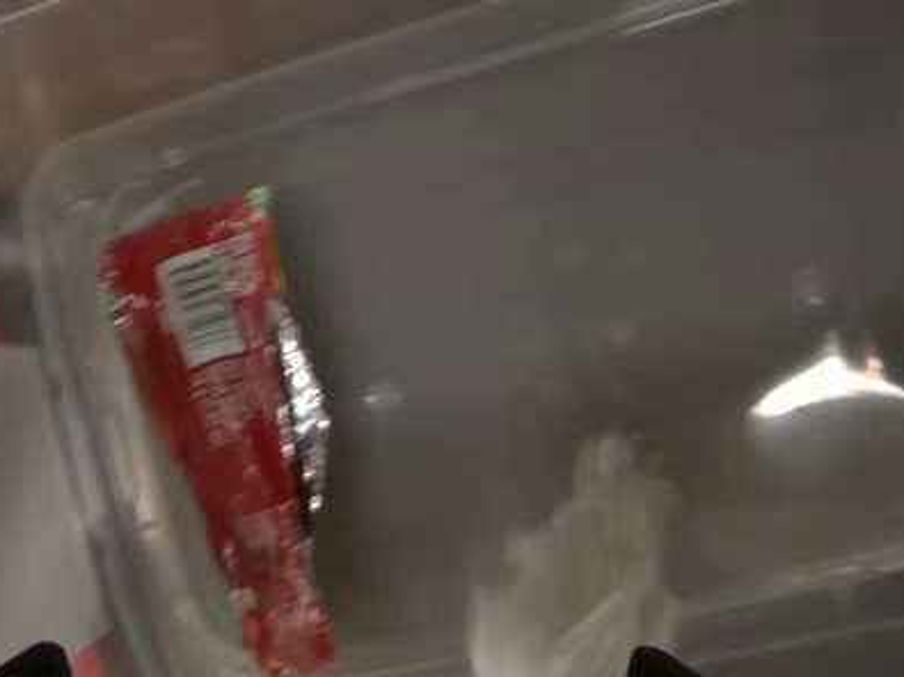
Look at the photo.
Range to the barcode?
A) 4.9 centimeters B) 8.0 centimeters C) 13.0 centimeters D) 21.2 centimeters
D) 21.2 centimeters
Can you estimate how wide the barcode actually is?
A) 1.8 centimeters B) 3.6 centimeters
A) 1.8 centimeters
